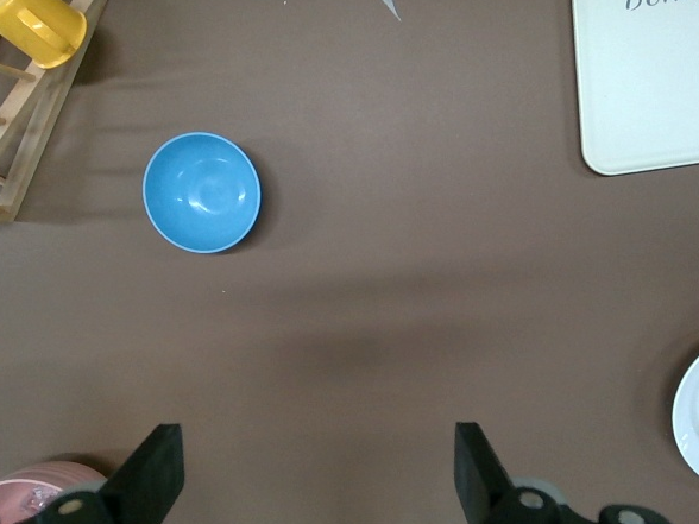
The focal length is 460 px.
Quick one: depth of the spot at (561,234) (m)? approx. 0.546 metres
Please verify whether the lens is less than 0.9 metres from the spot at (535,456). yep
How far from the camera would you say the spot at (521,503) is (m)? approx. 0.102 metres
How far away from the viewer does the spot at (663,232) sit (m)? approx. 0.539 metres
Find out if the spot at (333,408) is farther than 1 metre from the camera nope
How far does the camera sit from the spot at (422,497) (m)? approx. 0.608 metres
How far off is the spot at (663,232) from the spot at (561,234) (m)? approx. 0.119 metres
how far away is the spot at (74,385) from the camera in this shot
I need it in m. approx. 0.613 metres
